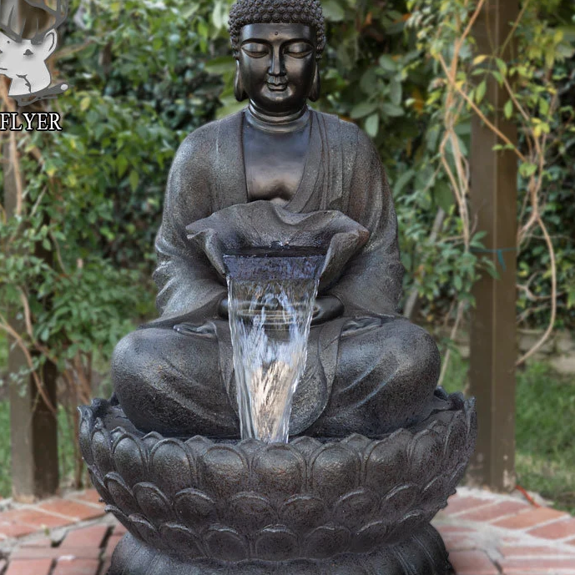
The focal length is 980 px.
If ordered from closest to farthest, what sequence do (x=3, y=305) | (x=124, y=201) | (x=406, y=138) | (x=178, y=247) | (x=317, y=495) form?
(x=317, y=495) → (x=178, y=247) → (x=3, y=305) → (x=406, y=138) → (x=124, y=201)

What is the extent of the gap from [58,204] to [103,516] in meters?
1.25

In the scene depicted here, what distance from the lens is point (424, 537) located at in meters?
2.99

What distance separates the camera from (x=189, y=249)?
3.20m

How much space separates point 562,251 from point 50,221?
288 cm

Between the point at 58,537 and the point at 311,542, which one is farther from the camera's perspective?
the point at 58,537

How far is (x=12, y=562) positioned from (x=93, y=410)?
0.62 metres

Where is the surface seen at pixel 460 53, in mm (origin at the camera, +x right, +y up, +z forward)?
(702, 950, 3991)

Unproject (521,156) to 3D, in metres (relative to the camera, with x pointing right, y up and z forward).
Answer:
(0.93, 0.52, 3.90)

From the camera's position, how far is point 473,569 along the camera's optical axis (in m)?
3.14

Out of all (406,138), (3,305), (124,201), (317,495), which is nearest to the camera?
(317,495)

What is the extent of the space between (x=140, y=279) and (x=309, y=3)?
4159 millimetres

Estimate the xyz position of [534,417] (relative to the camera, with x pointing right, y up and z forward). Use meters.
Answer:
(1.33, -0.70, 5.30)

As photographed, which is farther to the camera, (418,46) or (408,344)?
(418,46)

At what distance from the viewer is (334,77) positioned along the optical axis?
4607 millimetres

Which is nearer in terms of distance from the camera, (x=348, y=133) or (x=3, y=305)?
(x=348, y=133)

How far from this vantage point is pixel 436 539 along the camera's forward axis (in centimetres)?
304

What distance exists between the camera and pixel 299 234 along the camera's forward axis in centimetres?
309

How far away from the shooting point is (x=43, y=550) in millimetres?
3333

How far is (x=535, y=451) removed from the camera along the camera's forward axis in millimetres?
4836

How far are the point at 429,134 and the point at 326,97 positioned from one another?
68cm

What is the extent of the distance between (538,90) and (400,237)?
811 millimetres

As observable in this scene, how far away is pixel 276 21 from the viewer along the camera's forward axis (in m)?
3.06
